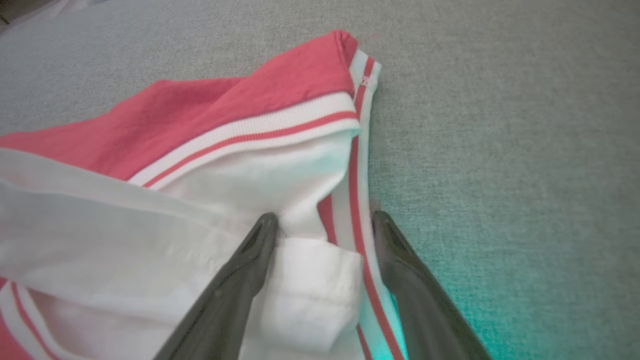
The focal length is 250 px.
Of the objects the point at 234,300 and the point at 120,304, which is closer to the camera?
the point at 234,300

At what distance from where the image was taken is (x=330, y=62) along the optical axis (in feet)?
0.35

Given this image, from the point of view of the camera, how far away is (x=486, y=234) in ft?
0.30

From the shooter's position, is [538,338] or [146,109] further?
[146,109]

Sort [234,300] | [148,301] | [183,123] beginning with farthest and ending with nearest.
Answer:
[183,123], [148,301], [234,300]

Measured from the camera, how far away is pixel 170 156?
106 millimetres

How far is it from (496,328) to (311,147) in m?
0.09

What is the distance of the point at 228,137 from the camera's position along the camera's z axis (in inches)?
3.90

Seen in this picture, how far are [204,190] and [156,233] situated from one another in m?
0.03

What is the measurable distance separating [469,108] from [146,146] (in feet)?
0.50

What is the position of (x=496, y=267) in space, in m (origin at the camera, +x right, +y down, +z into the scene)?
(0.065, 0.025, 0.089)

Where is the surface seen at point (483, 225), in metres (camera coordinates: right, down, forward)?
(0.063, 0.010, 0.094)

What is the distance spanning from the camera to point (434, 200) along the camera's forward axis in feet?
0.33

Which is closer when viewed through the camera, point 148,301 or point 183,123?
point 148,301

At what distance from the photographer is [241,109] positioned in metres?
0.10

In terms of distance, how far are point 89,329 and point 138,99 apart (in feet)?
0.34

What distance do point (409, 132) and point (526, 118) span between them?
0.172 ft

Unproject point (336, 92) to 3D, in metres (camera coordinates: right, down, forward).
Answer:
(0.007, -0.043, 0.097)

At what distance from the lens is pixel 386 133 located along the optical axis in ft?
0.37

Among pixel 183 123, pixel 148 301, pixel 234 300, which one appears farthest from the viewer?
pixel 183 123

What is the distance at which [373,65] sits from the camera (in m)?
0.12

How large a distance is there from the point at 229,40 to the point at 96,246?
5.53 inches

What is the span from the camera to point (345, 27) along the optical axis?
0.15m
